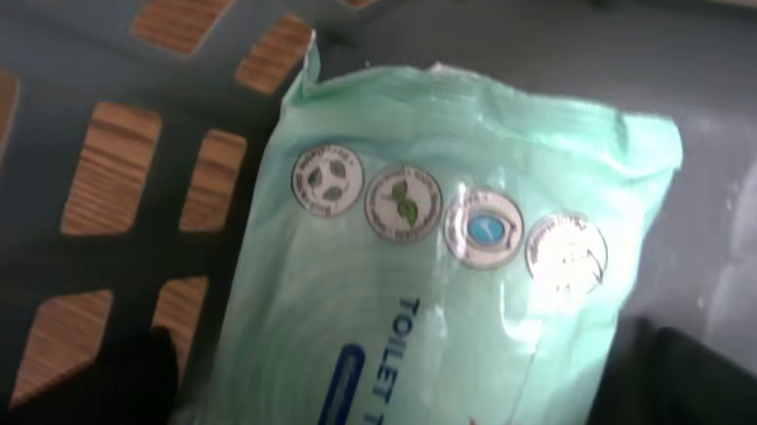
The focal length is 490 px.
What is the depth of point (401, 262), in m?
0.092
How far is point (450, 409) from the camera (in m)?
0.090
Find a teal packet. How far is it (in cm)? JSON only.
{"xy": [460, 193], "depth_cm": 9.3}
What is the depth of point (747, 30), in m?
0.087
